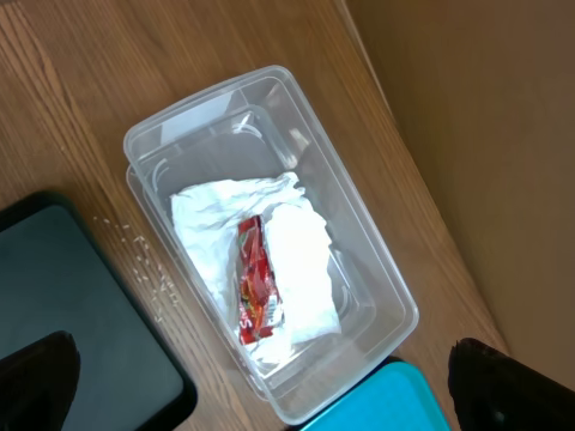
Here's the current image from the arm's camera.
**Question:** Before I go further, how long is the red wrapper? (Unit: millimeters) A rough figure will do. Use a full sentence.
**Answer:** At its longest, the red wrapper measures roughly 129 mm.

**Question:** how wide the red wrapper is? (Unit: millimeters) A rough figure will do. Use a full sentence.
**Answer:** The breadth of the red wrapper is about 37 mm.

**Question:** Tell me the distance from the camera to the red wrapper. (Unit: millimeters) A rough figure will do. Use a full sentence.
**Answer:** The red wrapper lies at roughly 409 mm from the camera.

